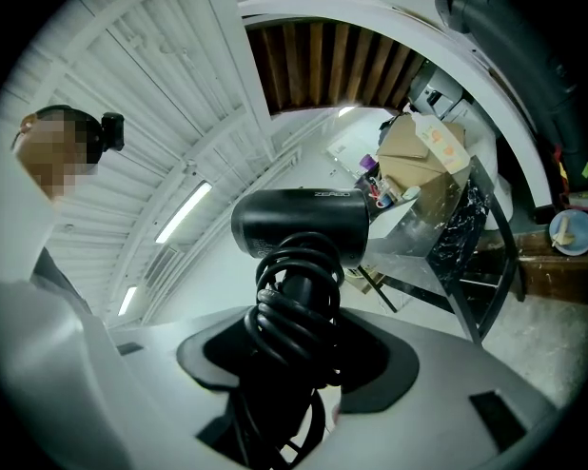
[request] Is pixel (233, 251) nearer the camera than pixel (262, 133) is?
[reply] no
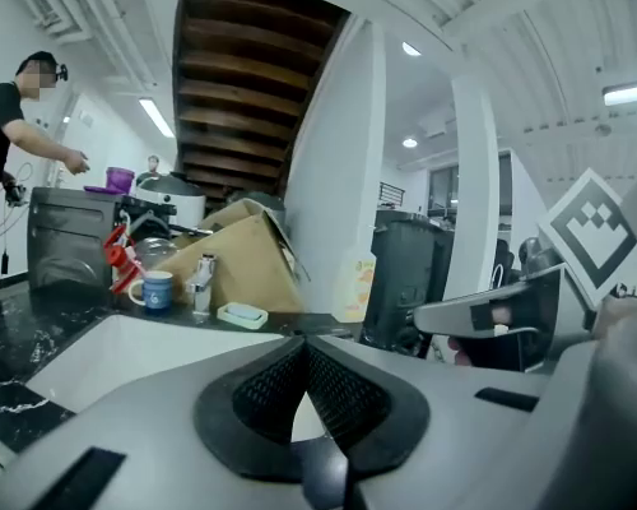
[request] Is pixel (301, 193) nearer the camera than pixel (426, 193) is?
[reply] yes
